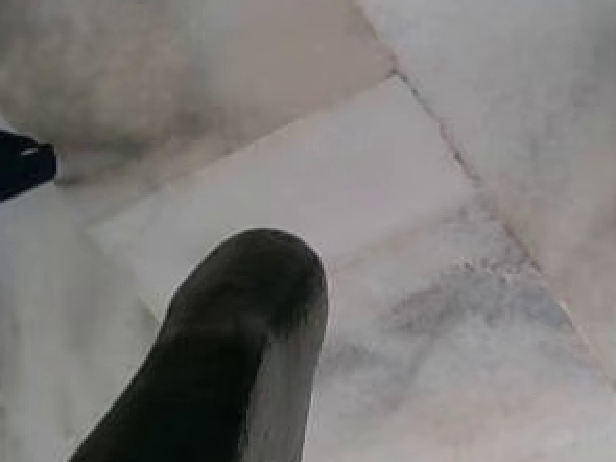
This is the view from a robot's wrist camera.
What's the distance from my viewpoint to the spot at 383,47, in mm? Leave out the unit. 617
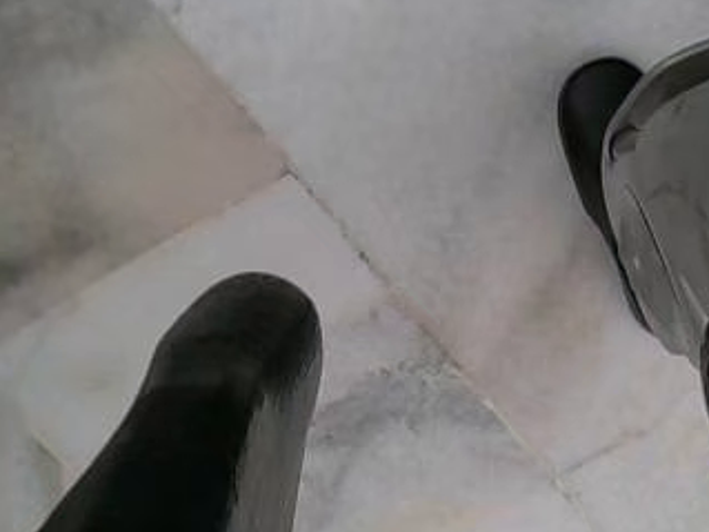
What's the distance from my viewpoint to the spot at 694,14, in mm? Leave out the unit. 557
